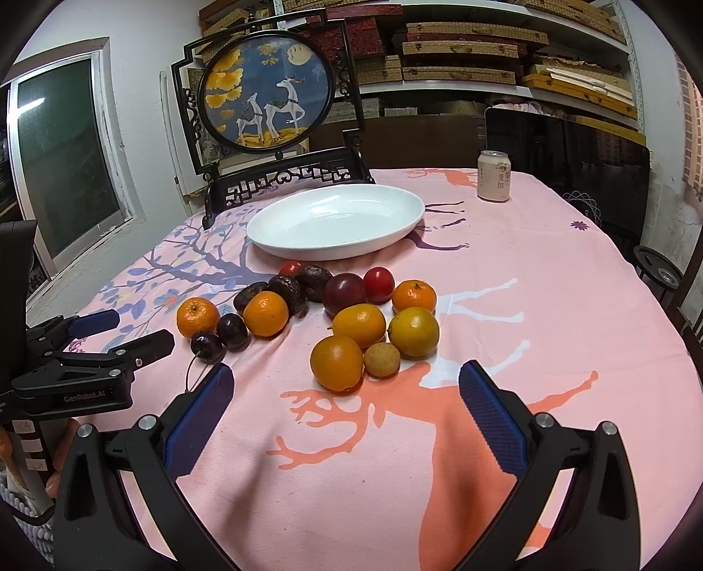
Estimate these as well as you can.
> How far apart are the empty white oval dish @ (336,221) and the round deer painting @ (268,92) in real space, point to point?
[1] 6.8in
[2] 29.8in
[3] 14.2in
[3] 14.2in
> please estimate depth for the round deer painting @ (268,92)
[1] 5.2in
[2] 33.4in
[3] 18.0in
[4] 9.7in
[3] 18.0in
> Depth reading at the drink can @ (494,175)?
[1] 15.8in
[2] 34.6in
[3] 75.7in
[1] 15.8in
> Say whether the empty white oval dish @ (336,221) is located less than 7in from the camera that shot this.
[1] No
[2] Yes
[1] No
